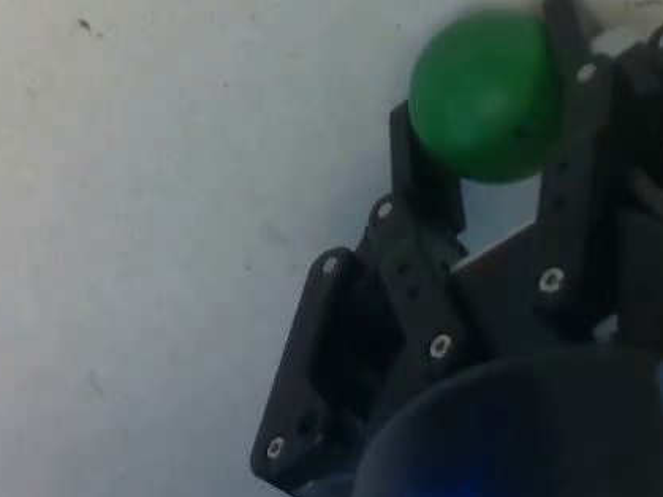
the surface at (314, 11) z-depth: 25.3 cm
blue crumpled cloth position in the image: Not in frame
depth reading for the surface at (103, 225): 30.5 cm
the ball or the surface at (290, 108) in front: The ball
